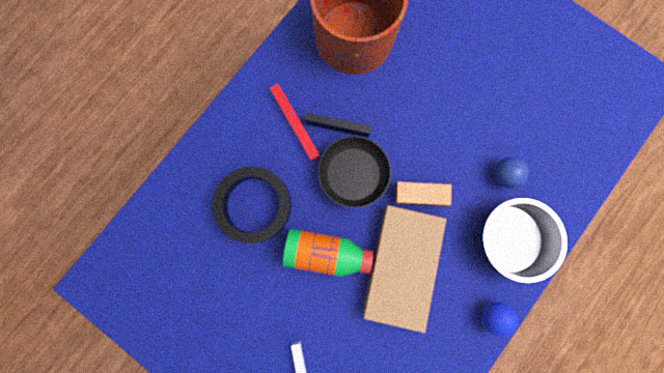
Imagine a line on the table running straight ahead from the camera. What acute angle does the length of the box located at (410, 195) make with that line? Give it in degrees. 88
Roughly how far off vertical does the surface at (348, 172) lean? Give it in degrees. 90
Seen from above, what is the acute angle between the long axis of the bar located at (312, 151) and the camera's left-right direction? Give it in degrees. 60
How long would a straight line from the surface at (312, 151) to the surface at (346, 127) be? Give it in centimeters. 6
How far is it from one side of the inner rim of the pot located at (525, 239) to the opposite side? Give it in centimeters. 9
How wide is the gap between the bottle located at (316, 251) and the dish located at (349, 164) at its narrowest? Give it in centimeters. 4
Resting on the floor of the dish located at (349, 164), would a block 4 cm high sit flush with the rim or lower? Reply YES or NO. NO.
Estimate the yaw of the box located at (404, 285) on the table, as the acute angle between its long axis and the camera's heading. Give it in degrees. 11
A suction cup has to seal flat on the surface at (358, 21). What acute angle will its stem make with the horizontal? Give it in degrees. 90
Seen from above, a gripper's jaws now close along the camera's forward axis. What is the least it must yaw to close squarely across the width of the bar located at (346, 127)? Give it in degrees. 12
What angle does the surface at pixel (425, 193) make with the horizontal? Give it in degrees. 0
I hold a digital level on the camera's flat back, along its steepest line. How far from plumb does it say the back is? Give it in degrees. 83
